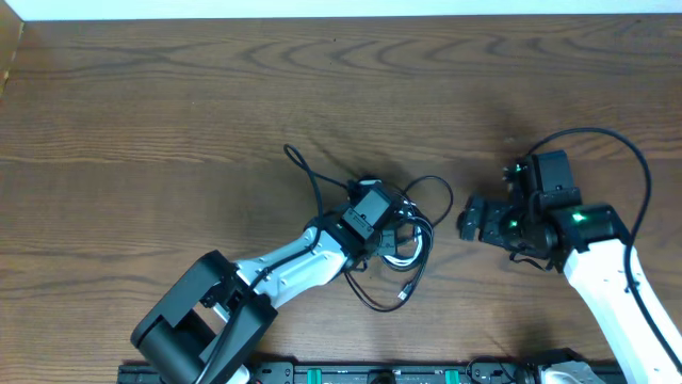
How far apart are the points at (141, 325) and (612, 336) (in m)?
0.46
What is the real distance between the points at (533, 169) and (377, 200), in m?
0.21
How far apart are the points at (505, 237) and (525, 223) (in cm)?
6.0
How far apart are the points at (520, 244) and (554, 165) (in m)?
0.13
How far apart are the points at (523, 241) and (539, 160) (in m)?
0.12
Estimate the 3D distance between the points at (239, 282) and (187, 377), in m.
0.10
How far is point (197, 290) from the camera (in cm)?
45.6
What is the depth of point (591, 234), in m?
0.52
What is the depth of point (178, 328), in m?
0.46
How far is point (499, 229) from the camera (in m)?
0.71
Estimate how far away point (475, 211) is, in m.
0.72
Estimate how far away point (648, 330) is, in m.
0.45
